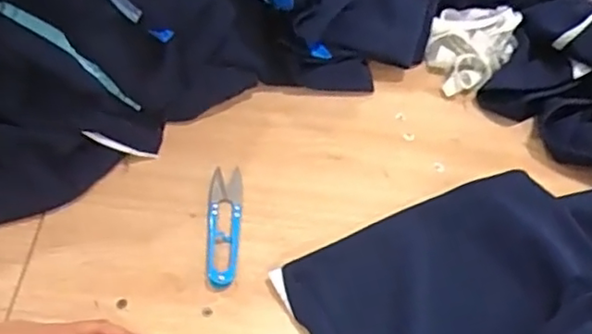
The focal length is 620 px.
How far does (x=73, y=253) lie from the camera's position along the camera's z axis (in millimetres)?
505

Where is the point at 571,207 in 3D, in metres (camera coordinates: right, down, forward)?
(0.261, 0.039, 0.580)

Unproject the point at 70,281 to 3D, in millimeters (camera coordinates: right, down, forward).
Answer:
(-179, 91, 490)

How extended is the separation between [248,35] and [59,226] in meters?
0.25

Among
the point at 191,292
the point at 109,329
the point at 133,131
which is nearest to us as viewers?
the point at 109,329

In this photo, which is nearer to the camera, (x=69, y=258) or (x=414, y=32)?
(x=69, y=258)

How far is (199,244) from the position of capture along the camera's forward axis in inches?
20.61

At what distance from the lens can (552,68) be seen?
671 millimetres

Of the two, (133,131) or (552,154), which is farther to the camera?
(552,154)

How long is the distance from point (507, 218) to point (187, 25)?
33.8 cm

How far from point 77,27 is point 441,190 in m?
0.35

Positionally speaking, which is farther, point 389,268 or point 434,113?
point 434,113

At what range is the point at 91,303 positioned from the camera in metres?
0.48

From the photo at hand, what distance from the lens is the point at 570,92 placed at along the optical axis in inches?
25.87

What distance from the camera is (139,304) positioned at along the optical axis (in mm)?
487

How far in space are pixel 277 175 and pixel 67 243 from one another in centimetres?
19.2

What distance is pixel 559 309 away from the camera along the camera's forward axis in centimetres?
49.3

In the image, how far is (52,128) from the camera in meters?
0.53

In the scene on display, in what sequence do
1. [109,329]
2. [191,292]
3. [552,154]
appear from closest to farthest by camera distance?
[109,329]
[191,292]
[552,154]

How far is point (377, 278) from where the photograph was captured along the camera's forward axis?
0.51 m

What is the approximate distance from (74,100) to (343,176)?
250 mm

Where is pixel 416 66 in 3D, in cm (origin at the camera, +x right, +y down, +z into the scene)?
(13.3, -11.1, 68.2)

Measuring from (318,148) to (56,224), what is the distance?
0.25 metres
